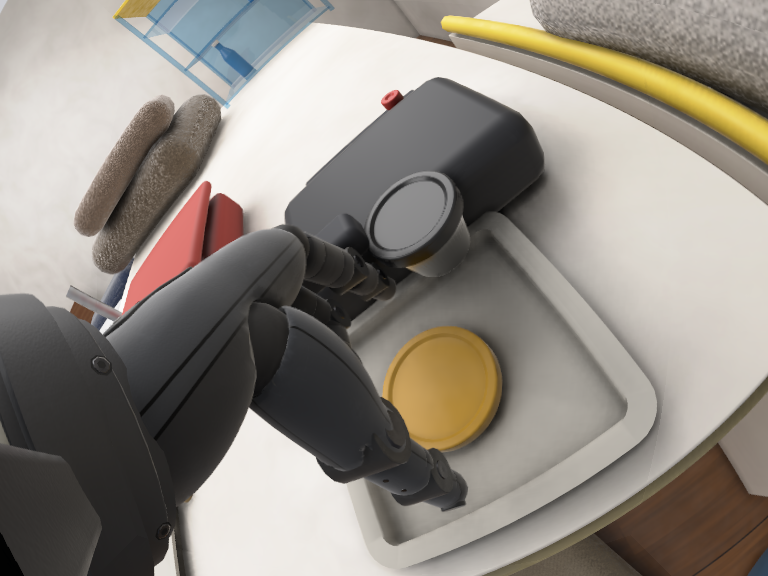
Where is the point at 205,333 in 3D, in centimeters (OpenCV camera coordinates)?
(-3.6, 0.9, 6.7)

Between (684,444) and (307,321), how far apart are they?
0.565ft

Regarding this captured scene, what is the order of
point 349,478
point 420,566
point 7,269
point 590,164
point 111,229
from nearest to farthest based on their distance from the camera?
point 349,478
point 420,566
point 590,164
point 111,229
point 7,269

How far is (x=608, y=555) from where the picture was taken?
51.5cm

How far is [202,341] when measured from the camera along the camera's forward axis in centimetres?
6.5

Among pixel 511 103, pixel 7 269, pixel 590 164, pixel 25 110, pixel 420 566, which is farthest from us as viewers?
pixel 7 269

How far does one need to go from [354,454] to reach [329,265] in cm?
8.1

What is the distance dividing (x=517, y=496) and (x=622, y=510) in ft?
0.254

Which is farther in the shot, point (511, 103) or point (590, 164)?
point (511, 103)

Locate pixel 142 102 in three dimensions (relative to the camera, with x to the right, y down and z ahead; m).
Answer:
(-1.877, -1.442, 2.155)

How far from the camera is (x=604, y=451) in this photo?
128 millimetres

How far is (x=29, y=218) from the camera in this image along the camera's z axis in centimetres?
224.7

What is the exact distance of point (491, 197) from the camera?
0.223 meters

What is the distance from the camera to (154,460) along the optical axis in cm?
4.9

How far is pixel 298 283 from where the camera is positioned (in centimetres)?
11.5

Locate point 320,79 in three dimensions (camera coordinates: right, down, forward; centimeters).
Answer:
(-13.5, -44.2, 68.3)

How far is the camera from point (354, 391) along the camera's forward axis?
9.2cm

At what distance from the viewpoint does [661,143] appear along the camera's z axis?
0.185 meters

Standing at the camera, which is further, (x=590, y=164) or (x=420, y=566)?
(x=590, y=164)

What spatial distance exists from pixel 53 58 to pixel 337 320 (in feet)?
11.046

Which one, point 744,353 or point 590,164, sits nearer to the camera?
point 744,353

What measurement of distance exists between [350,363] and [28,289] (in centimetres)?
463.1

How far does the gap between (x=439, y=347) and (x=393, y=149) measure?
0.144 meters
